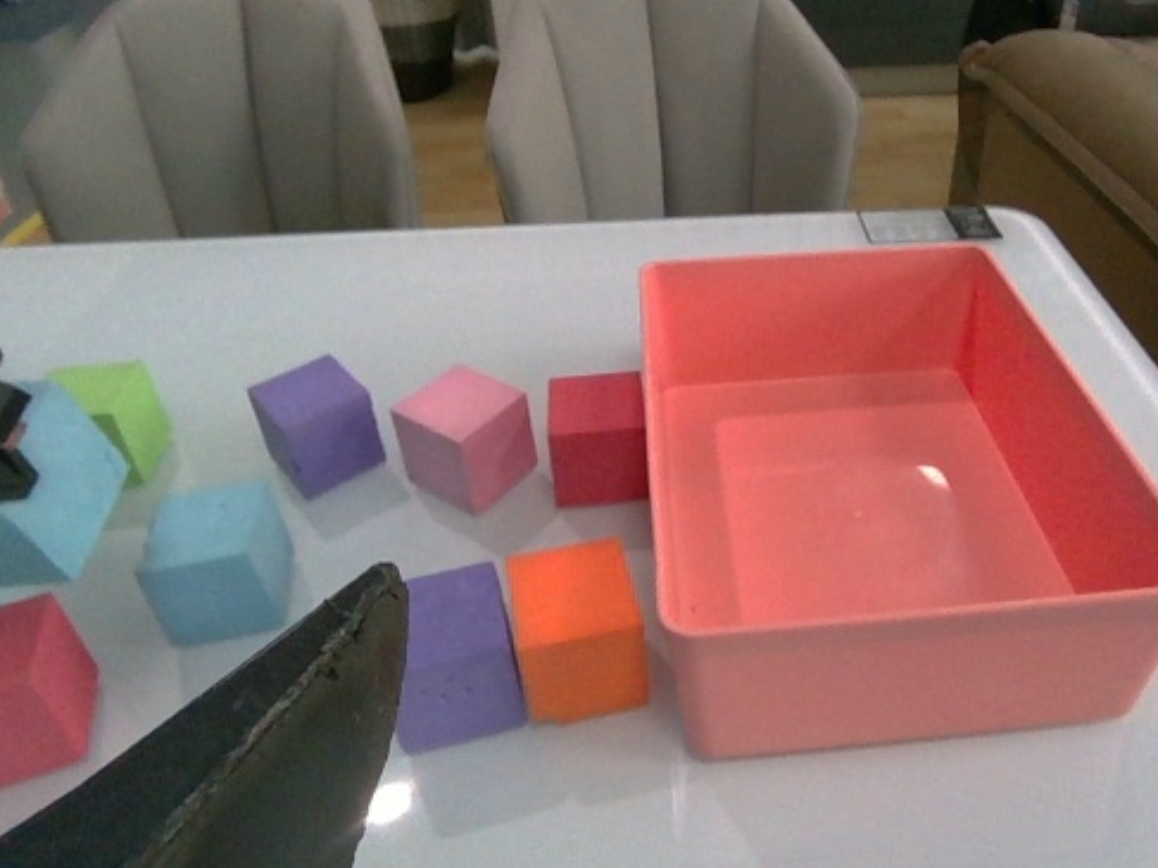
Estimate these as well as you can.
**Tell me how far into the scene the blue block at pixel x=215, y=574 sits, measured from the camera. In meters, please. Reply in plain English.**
The blue block at pixel x=215, y=574 sits 0.48 m from the camera.

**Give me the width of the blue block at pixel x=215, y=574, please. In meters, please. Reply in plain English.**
Side to side, the width of the blue block at pixel x=215, y=574 is about 0.08 m.

